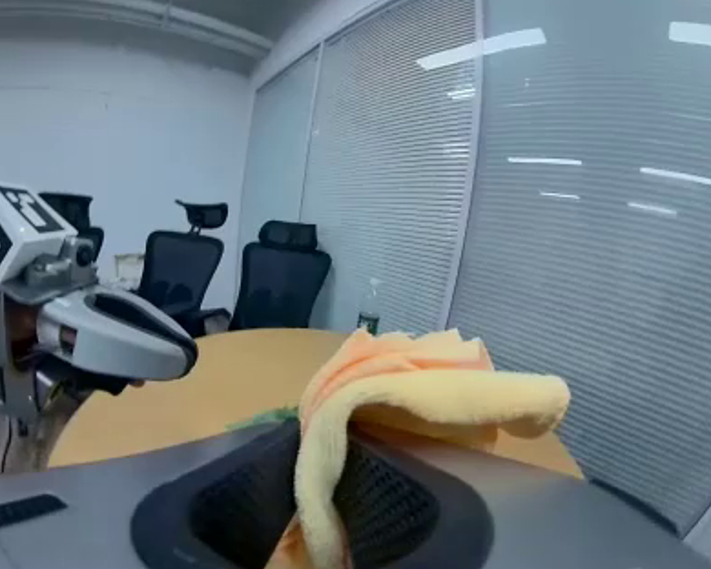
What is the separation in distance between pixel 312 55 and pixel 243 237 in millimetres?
1637

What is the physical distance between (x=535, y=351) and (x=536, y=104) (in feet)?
2.635

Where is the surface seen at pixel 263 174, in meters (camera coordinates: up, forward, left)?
(0.930, 2.121, 0.755)

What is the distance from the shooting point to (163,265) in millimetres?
1308

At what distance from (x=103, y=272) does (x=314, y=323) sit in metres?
2.029

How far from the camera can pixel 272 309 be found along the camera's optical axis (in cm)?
148.0

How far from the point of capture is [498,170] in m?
0.881

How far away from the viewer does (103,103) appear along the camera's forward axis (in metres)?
1.546

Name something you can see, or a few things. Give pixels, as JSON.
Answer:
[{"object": "cloth", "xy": [432, 391]}]

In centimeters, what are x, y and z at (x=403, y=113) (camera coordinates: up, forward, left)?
(77.4, 114.5, -23.7)

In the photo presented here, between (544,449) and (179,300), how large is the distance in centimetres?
154.3

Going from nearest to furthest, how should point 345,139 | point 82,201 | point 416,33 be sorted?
point 82,201, point 416,33, point 345,139

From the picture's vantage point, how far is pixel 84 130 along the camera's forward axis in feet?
4.954

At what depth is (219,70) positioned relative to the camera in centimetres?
210.2

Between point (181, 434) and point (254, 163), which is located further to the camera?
point (254, 163)

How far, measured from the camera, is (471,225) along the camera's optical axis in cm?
96.7

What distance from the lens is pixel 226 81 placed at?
2.172 m

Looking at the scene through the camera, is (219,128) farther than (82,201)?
Yes
